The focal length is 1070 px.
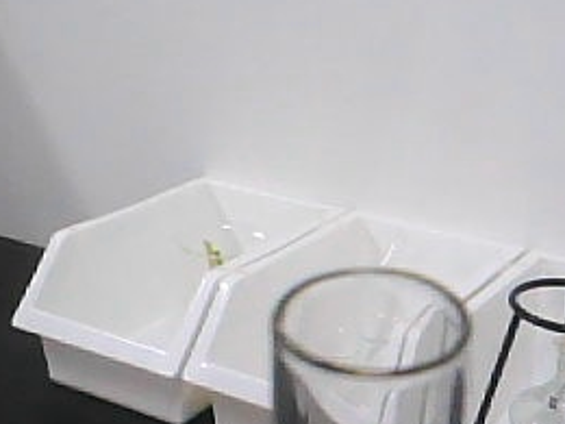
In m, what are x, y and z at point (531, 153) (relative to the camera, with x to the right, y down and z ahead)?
(0.189, -0.045, 0.806)

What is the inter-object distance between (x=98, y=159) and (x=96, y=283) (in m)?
0.216

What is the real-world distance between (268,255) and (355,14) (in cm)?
21.1

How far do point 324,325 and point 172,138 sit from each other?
2.955 ft

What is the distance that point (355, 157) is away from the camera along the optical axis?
2.938 ft

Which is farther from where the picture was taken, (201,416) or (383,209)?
(383,209)

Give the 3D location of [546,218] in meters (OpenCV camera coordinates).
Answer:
(0.203, 0.005, 0.813)

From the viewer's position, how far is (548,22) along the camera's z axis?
2.536 feet

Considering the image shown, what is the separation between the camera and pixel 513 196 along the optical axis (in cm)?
82.4

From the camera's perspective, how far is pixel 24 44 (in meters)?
1.070

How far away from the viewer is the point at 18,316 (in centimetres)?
82.3

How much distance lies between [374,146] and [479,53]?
12.3cm

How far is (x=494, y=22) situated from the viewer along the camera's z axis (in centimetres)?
79.6

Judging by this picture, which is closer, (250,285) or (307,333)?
(307,333)

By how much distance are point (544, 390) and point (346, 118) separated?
29.8 centimetres

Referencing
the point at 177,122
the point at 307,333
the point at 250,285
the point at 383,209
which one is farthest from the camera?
the point at 177,122

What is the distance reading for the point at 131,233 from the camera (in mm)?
899

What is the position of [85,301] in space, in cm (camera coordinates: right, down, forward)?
(-15.5, 7.1, 86.3)

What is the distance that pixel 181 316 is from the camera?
956 mm

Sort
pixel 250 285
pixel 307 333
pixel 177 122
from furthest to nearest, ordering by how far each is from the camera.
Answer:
pixel 177 122 → pixel 250 285 → pixel 307 333

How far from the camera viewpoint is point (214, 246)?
969mm

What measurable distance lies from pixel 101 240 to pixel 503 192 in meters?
0.322

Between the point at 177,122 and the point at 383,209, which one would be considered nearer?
the point at 383,209
